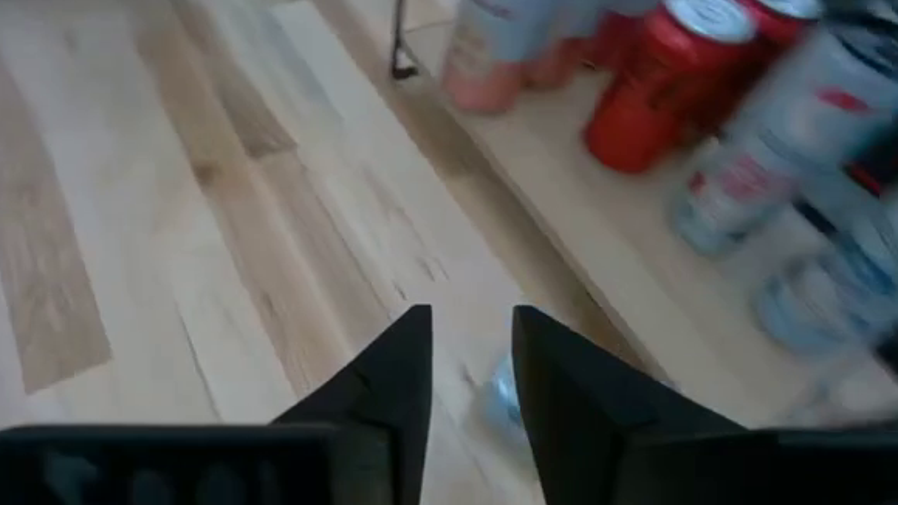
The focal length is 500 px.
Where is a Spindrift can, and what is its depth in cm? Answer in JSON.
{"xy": [839, 90], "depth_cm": 24.6}
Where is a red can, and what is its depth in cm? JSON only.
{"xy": [781, 0], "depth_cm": 32.3}
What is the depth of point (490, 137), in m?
0.40
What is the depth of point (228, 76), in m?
0.45
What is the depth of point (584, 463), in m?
0.07
